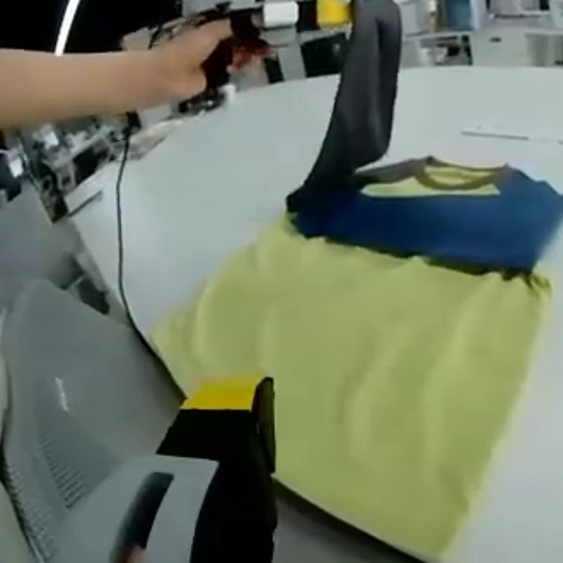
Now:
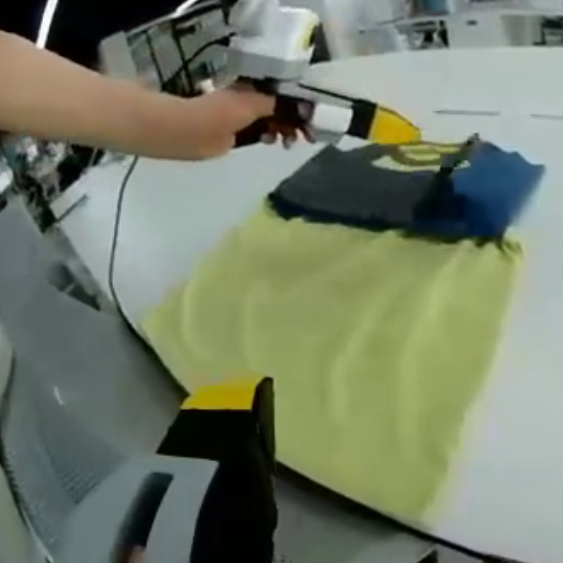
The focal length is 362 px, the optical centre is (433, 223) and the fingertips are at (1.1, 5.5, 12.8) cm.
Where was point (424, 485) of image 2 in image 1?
[444, 524]
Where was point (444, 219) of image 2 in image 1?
[471, 248]
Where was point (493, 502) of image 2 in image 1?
[512, 541]
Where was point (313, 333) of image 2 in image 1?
[333, 360]
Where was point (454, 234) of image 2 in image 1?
[481, 265]
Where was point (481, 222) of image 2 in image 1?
[509, 254]
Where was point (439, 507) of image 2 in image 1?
[458, 547]
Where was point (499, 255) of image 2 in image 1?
[526, 289]
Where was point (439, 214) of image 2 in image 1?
[466, 242]
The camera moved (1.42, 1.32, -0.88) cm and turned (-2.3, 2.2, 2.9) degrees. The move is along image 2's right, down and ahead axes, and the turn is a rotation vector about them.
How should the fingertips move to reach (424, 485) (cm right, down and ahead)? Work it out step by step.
In image 1: (444, 524)
Lens distortion: too large to triangulate
Estimated depth ≈ 17.1 cm
Right of the camera ≈ -0.5 cm
Down from the camera ≈ 15.3 cm
Offset = (right, down, depth) - fingertips = (-0.5, 15.3, 17.1) - (1.1, 5.5, 12.8) = (-1.6, 9.8, 4.3) cm
Would the fingertips close on that exact spot? no
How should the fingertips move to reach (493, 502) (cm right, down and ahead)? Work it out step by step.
In image 1: (512, 541)
Lens distortion: too large to triangulate
Estimated depth ≈ 15.8 cm
Right of the camera ≈ 3.5 cm
Down from the camera ≈ 15.9 cm
Offset = (right, down, depth) - fingertips = (3.5, 15.9, 15.8) - (1.1, 5.5, 12.8) = (2.4, 10.4, 3.0) cm
Would the fingertips close on that exact spot? no
